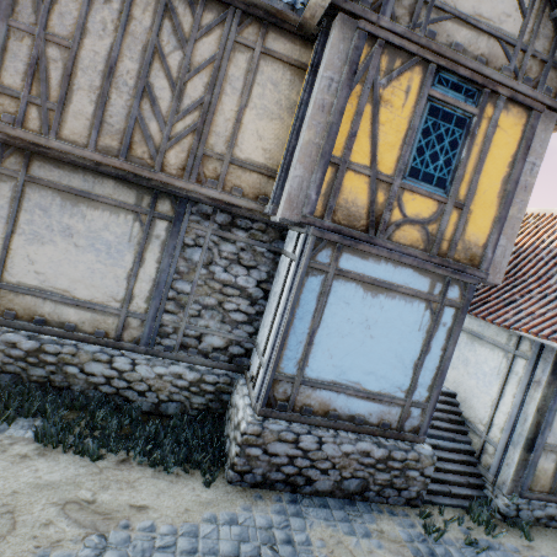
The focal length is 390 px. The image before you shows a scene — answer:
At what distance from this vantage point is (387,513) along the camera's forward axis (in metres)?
6.29

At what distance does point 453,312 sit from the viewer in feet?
21.2

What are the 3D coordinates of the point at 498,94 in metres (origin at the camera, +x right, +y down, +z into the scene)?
(3.51, -2.93, 6.02)

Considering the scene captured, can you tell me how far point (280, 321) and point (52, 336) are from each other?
155 inches

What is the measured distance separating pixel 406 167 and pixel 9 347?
6971 mm

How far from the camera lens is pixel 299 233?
6379mm

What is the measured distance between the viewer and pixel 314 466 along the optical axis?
6.15m

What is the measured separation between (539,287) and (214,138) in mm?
7055

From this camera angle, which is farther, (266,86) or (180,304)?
(180,304)

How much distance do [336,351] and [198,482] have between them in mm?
2761

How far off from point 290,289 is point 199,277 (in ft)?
6.56

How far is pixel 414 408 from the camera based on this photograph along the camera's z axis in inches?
261

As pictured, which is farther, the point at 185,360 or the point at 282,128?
the point at 185,360

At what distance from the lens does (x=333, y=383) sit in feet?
20.6

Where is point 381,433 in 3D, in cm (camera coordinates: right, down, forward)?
(173, 257, 654)

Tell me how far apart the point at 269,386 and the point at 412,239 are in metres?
3.22

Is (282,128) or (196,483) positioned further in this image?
(282,128)

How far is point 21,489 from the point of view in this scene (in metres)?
4.87

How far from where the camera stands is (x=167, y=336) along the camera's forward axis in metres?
7.25

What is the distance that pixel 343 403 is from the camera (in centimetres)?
638

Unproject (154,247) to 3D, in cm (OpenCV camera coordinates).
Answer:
(-215, -54, 695)
